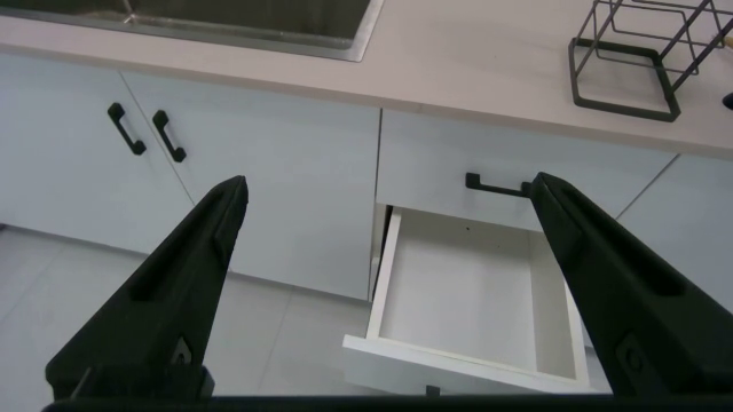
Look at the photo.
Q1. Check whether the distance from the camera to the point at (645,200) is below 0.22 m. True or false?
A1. False.

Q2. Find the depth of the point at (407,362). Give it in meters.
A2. About 0.499 m.

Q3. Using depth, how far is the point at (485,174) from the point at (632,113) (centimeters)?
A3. Straight line: 18.1 cm.

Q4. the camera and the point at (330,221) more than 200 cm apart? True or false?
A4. False.

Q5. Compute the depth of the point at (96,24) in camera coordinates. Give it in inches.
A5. I'd say 20.9 in.

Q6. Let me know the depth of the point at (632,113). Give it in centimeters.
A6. Approximately 42.3 cm.

